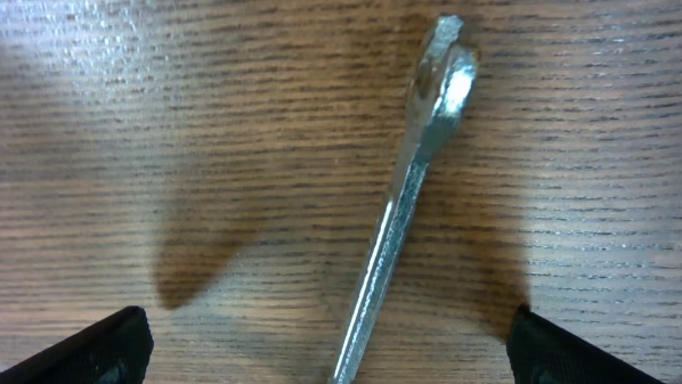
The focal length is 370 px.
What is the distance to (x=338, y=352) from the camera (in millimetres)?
105

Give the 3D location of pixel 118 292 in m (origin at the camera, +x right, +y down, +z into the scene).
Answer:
(-0.062, 0.028, 0.101)

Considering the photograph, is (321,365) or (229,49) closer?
(229,49)

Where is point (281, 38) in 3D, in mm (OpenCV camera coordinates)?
(-11, -29, 70)

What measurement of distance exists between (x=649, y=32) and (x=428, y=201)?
4.9 cm

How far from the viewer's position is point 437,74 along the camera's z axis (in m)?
0.067

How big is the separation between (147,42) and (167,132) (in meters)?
0.018

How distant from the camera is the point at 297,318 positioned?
102 millimetres

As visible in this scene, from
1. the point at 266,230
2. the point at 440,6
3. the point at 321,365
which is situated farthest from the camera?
the point at 321,365

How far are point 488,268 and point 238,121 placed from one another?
6.8 centimetres

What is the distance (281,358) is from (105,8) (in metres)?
0.098

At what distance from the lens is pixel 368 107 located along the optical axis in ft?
0.245

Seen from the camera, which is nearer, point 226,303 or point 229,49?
point 229,49

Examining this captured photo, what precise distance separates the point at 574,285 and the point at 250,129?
0.086 m

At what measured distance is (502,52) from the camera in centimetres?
6.9

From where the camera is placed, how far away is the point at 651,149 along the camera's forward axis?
7.6 centimetres

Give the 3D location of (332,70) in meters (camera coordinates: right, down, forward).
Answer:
(-0.002, -0.024, 0.072)

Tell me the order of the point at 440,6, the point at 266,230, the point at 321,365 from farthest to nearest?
the point at 321,365 > the point at 266,230 > the point at 440,6

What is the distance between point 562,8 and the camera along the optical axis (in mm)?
66

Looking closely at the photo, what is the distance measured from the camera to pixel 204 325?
0.343 feet

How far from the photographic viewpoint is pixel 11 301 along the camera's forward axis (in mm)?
104

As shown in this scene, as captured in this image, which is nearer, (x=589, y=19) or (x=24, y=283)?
(x=589, y=19)

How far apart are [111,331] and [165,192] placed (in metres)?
0.032
